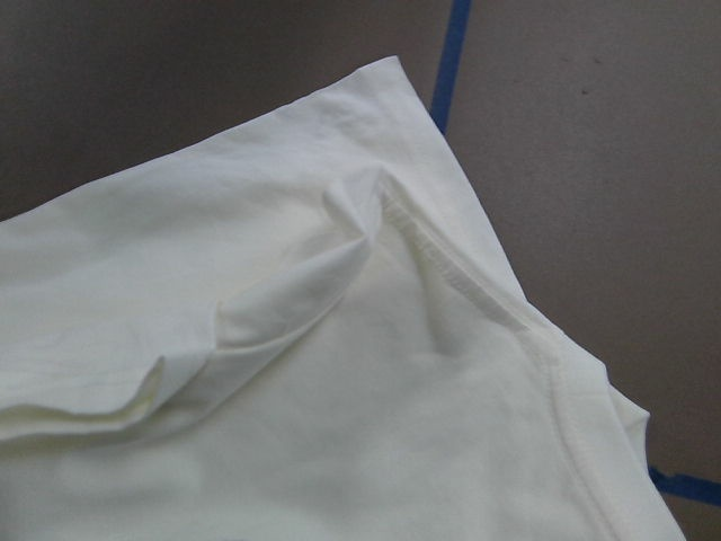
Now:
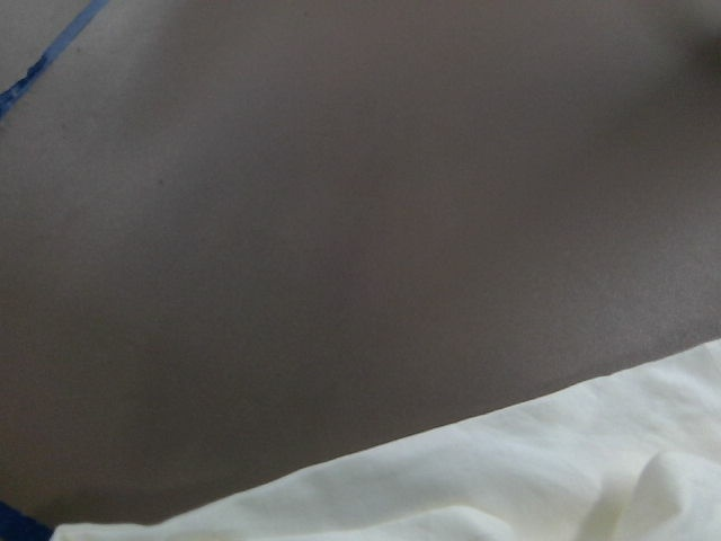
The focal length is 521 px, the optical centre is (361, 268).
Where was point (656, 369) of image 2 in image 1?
[325, 93]
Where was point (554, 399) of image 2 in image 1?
[247, 125]
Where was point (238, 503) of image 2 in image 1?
[5, 228]
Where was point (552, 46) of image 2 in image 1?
out of view
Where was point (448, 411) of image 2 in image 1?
[168, 147]
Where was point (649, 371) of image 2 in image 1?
[320, 96]
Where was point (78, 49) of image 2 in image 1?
out of view
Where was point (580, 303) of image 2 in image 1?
[272, 53]
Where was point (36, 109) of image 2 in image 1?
out of view
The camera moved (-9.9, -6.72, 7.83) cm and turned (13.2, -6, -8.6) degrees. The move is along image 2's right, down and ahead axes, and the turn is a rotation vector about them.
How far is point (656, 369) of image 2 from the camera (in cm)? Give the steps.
Match in image 1: (325, 93)
Lens distortion: small
Corrected for the turn = (325, 93) rotated by (-13.2, 6, 8.6) degrees = (397, 219)
Disparity in x = 397 - 656 = -259 px
Pixels from centre = 397 - 361 = 36 px
Depth = (focal length * move right - pixels from centre * move ahead) / disparity = (521 * (-9.9) - 36 * 7.83) / (-259) = (-5157.9 - 281.88) / (-259) = -5439.78 / (-259) = 21.0 cm
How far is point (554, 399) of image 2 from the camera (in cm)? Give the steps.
Match in image 1: (247, 125)
Lens distortion: small
Corrected for the turn = (247, 125) rotated by (-13.2, 6, 8.6) degrees = (319, 239)
Disparity in x = 319 - 554 = -235 px
Pixels from centre = 319 - 361 = -42 px
Depth = (focal length * move right - pixels from centre * move ahead) / disparity = (521 * (-9.9) - (-42) * 7.83) / (-235) = (-5157.9 - (-328.86)) / (-235) = -4829.04 / (-235) = 20.5 cm
